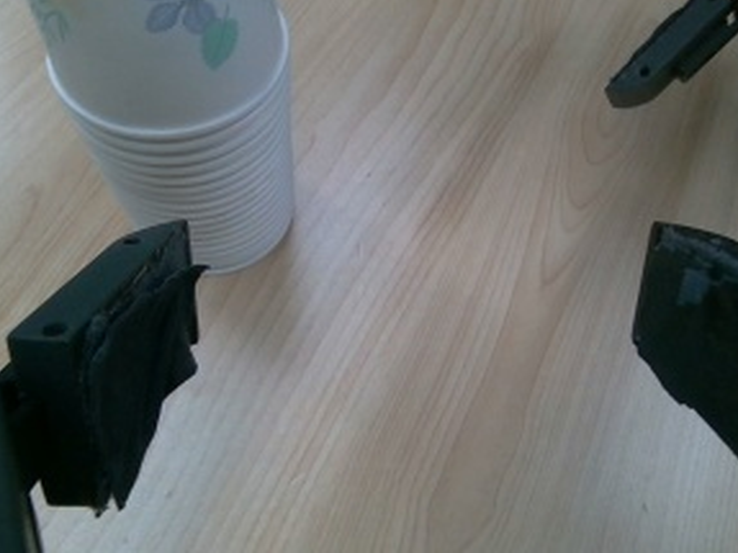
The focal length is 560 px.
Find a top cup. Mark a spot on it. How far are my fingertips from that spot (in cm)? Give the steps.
Where the fingertips would meet: at (410, 276), depth ≈ 11.2 cm
Top cup: at (153, 6), depth ≈ 12.4 cm
Forward = object depth - fingertip depth = 12.4 - 11.2 = 1.2 cm
Right of the fingertips ≈ -5.6 cm
Down from the fingertips ≈ -6.0 cm
Straight-line distance = √(forward² + right² + down²) = √(1.2² + (-5.6)² + (-6.0)²) = 8.3 cm
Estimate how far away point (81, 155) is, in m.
0.260
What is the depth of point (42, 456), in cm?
6.8
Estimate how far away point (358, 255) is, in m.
0.246
